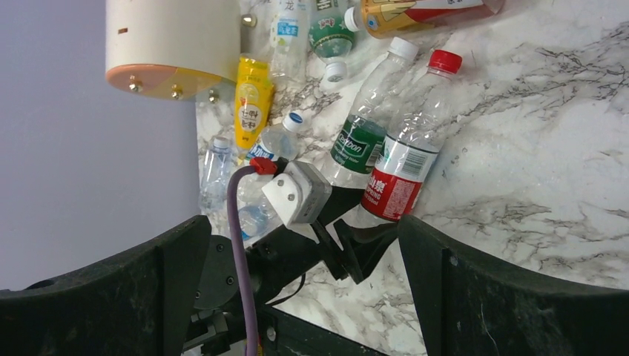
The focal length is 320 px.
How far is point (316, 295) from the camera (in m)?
0.55
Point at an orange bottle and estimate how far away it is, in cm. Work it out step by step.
Position in the image: (389, 18)
Endpoints: (344, 18), (477, 18)
Apparent size = 477 - 344 = 133 px
Physical size: about 16.1 cm
Distance = focal length * physical size / apparent size = 320 * 16.1 / 133 = 38.7 cm
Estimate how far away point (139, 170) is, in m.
0.84
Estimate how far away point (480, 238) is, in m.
0.35
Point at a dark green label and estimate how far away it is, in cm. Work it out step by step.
Position in the image: (357, 147)
Endpoints: (347, 168), (369, 122)
Apparent size = sqrt((369 - 347)^2 + (168 - 122)^2) = 51 px
Physical size: about 6.3 cm
Distance = focal length * physical size / apparent size = 320 * 6.3 / 51 = 39.5 cm
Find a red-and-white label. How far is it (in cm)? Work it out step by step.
Position in the image: (405, 161)
Endpoints: (382, 218), (411, 147)
Apparent size = sqrt((411 - 382)^2 + (218 - 147)^2) = 77 px
Physical size: about 8.8 cm
Distance = focal length * physical size / apparent size = 320 * 8.8 / 77 = 36.6 cm
